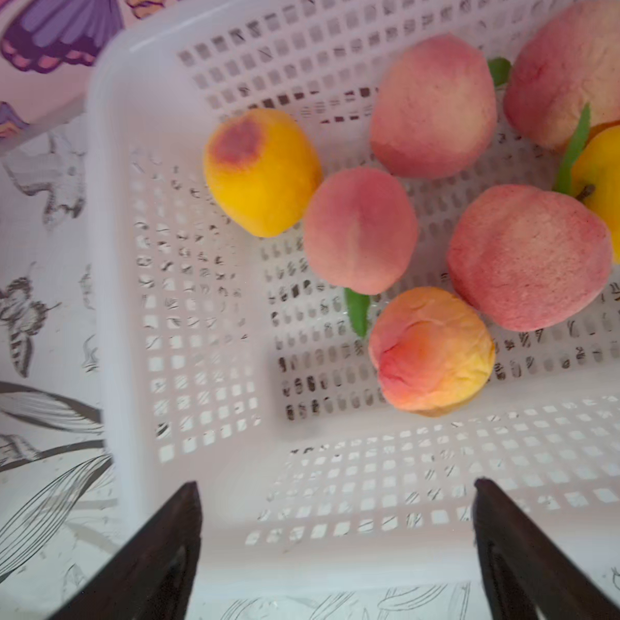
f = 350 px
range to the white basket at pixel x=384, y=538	0.139 m
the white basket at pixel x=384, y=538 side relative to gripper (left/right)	right
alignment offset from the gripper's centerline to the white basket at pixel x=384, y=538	right 0.019 m and down 0.052 m
